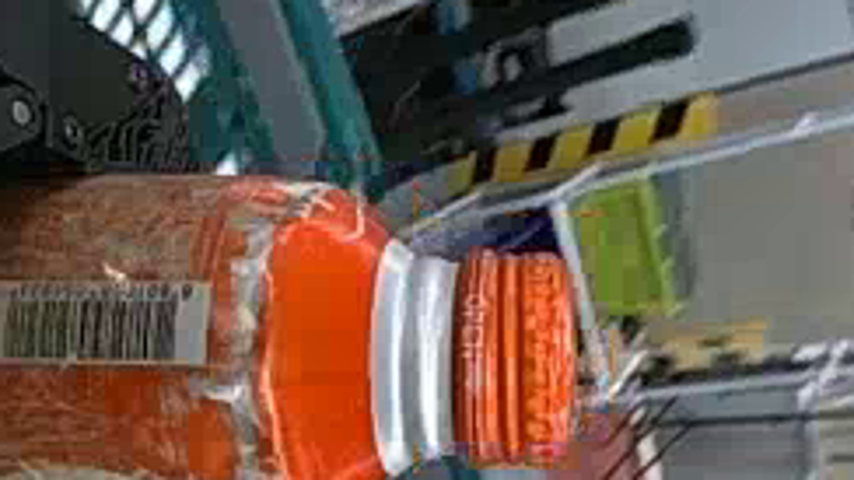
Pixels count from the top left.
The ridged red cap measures 0.8 inches across.
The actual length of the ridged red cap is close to 1.5 inches.
